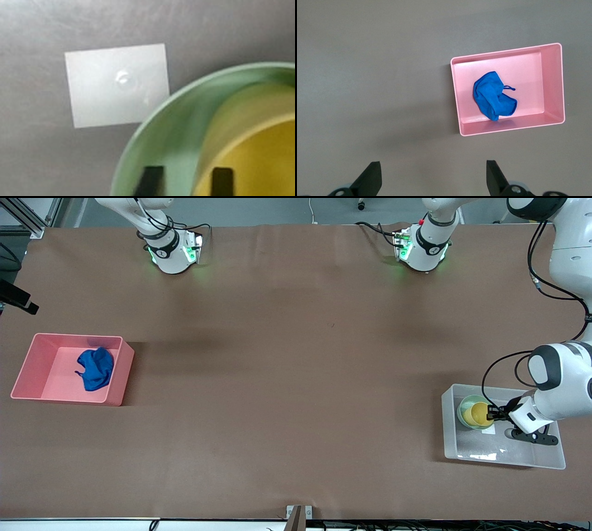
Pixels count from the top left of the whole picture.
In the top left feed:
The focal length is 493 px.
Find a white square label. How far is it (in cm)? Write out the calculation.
Position in the image: (116, 85)
Endpoints: (68, 90), (167, 81)
Apparent span = √((167 - 68)² + (90 - 81)²) = 99 px
Real span ≈ 4.5 cm
Depth = focal length · real span / apparent span = 493 · 4.5 / 99 = 22.4 cm
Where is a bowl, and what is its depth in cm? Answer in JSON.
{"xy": [163, 139], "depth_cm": 20.7}
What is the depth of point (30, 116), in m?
0.223
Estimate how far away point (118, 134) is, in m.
0.227
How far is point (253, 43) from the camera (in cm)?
22.4
